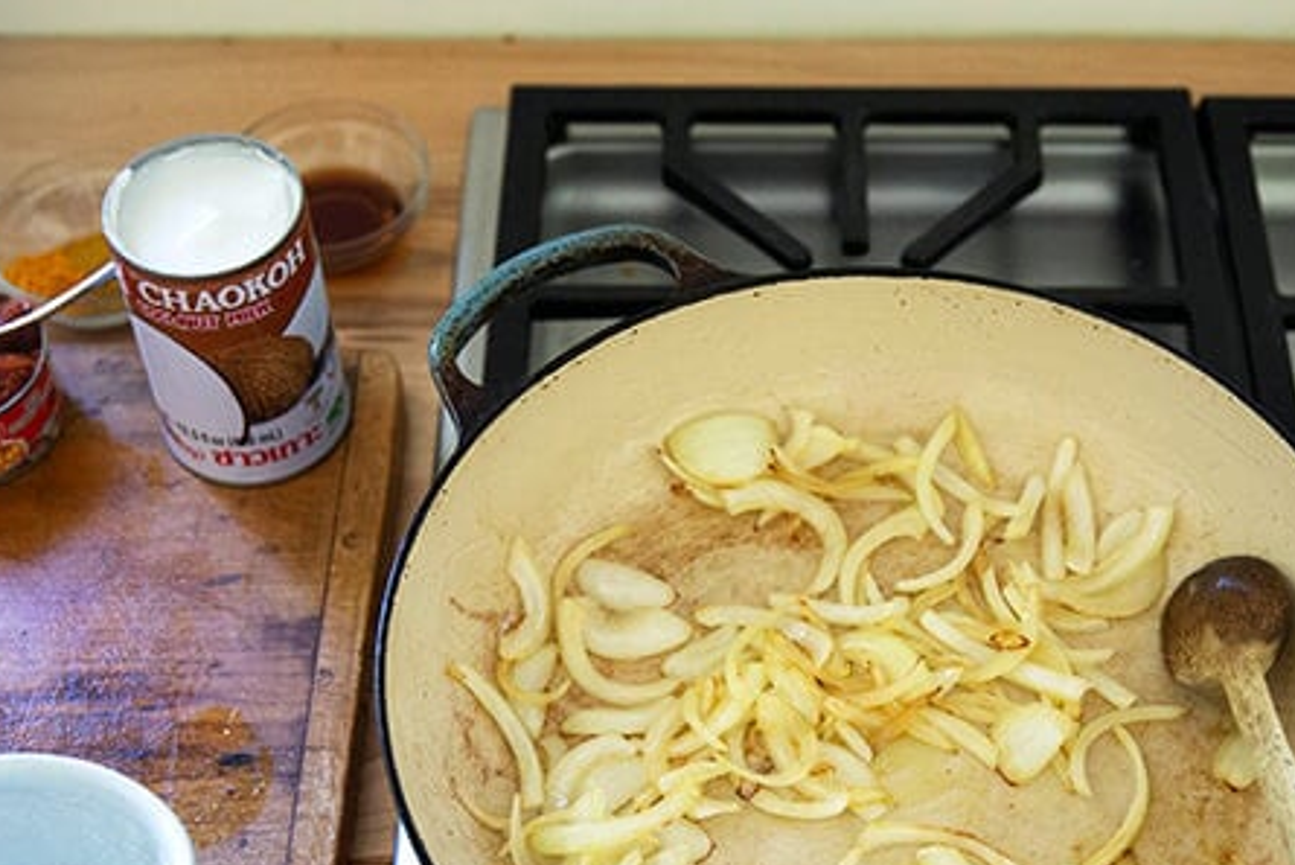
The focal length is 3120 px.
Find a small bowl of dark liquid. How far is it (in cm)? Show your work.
Pixel: (353, 176)
Edge pixels: (307, 103), (394, 243)
Span in pixels = √((394 − 307)² + (243 − 103)²) = 165 px
Physical span ≈ 6.1 cm
Depth = focal length × physical span ÷ span in pixels = 3120 × 6.1 ÷ 165 = 115.3 cm
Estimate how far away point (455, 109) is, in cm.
117.5
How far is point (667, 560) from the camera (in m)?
1.050
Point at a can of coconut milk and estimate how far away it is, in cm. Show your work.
Pixel: (228, 307)
Edge pixels: (181, 138), (277, 479)
Span in pixels = √((277 − 181)² + (479 − 138)²) = 354 px
Physical span ≈ 11.5 cm
Depth = focal length × physical span ÷ span in pixels = 3120 × 11.5 ÷ 354 = 101.4 cm
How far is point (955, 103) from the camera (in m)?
1.144
